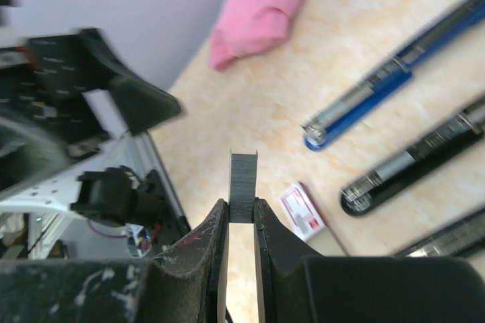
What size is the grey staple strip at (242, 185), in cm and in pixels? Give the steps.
Real size: about 3.4 cm
Edges: (241, 222), (244, 154)
Size in pixels = sqrt((244 - 241)^2 + (222 - 154)^2) = 68 px
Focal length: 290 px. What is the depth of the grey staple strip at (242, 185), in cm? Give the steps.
Distance = focal length * real size / size in pixels = 290 * 3.4 / 68 = 14.5 cm
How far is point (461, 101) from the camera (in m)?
0.30
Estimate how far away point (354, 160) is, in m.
0.36
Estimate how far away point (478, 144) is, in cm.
28.3
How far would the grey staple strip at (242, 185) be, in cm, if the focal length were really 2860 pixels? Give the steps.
Distance = focal length * real size / size in pixels = 2860 * 3.4 / 68 = 143.0 cm
